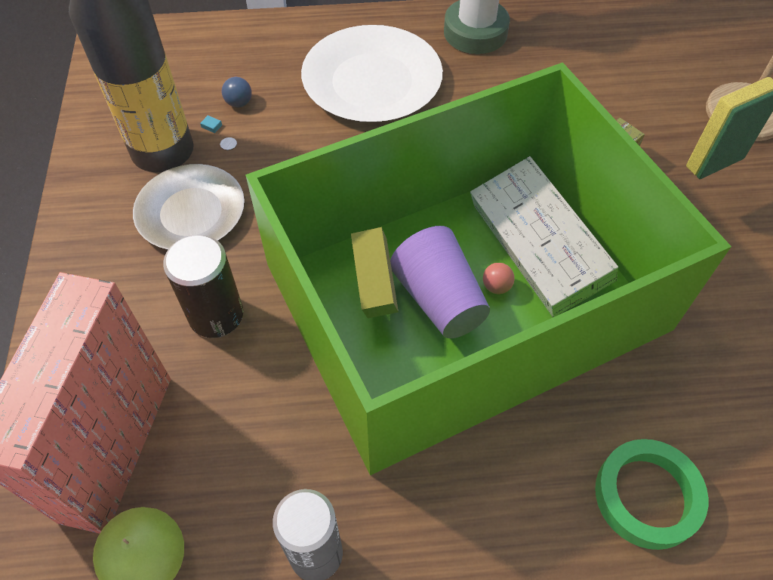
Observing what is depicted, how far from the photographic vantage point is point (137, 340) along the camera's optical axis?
0.721 meters

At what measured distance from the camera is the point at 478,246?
3.024 feet

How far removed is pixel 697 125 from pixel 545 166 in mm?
254

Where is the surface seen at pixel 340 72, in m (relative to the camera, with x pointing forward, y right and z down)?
(1.092, -0.069, -0.328)

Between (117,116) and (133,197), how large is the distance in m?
0.109

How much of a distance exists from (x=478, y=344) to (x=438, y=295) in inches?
3.51

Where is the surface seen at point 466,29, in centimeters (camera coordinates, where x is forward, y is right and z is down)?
(109.8, 12.1, -39.5)

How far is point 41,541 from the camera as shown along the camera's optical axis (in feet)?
2.392

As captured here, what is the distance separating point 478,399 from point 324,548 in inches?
8.51

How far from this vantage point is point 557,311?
854 mm

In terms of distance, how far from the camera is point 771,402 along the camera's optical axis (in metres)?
0.811

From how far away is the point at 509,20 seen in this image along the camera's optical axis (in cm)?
111.7

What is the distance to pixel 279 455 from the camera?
2.550ft

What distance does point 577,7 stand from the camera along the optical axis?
1182 millimetres

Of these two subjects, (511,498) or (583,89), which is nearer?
(511,498)

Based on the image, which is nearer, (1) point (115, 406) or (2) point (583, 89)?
(1) point (115, 406)

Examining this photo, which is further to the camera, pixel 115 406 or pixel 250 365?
pixel 250 365

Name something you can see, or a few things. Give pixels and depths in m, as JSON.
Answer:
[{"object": "ball", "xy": [498, 278], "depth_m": 0.855}, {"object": "box", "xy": [78, 404], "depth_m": 0.629}]
